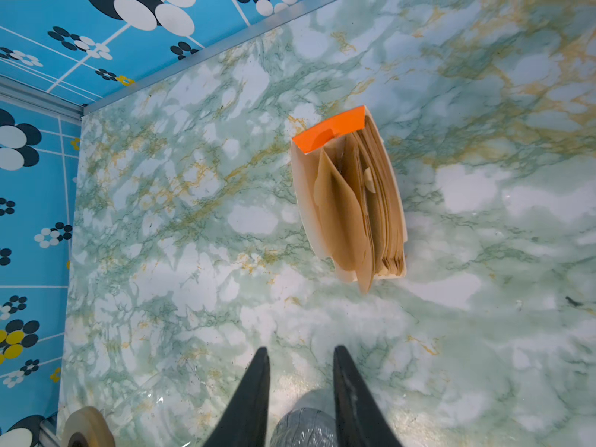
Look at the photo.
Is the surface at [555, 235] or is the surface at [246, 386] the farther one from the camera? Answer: the surface at [555, 235]
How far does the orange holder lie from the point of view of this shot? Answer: about 167 millimetres
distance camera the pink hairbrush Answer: no pink hairbrush in this image
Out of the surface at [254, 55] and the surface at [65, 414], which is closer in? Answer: the surface at [254, 55]
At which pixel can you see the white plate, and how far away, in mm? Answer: can't see any white plate
